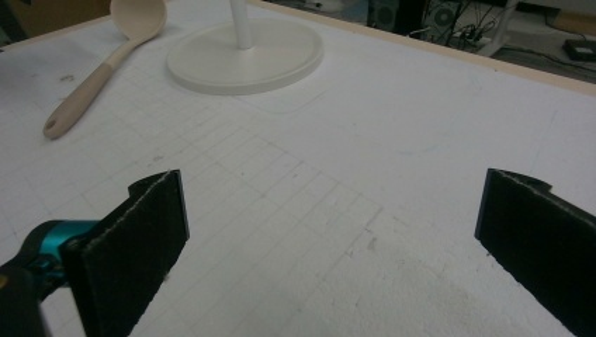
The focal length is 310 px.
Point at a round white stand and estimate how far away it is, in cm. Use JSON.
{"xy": [215, 68], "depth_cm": 37.2}
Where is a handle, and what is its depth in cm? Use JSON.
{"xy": [69, 111], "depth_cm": 31.2}
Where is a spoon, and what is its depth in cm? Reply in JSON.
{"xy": [139, 16], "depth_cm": 48.4}
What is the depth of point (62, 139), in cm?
30.0
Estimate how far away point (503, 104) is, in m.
0.311
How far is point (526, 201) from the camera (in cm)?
7.4
